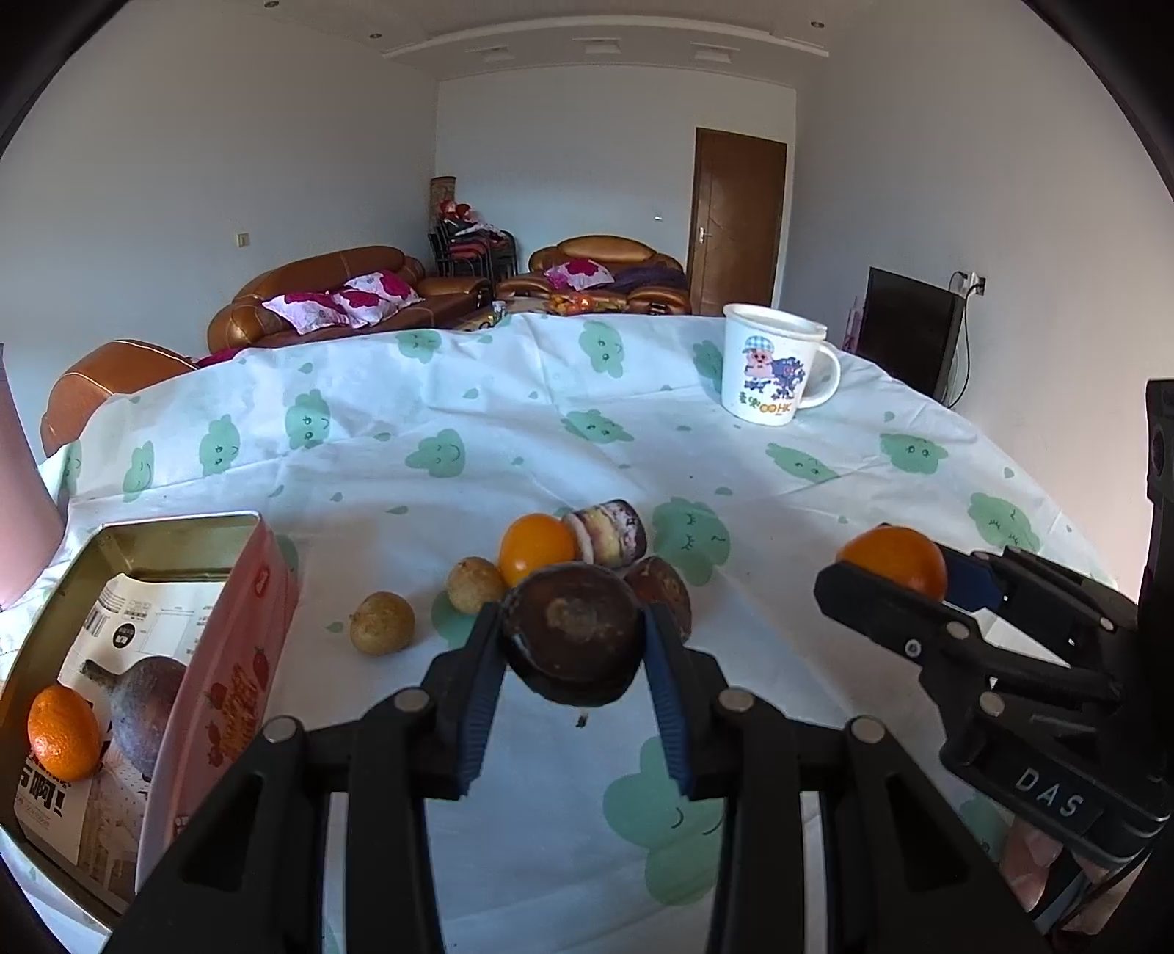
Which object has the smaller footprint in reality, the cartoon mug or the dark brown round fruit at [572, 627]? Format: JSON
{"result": "dark brown round fruit"}
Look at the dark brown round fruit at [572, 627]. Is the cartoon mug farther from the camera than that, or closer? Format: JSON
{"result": "farther"}
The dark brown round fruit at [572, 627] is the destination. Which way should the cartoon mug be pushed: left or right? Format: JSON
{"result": "left"}
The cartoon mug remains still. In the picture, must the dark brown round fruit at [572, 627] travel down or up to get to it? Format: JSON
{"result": "up"}
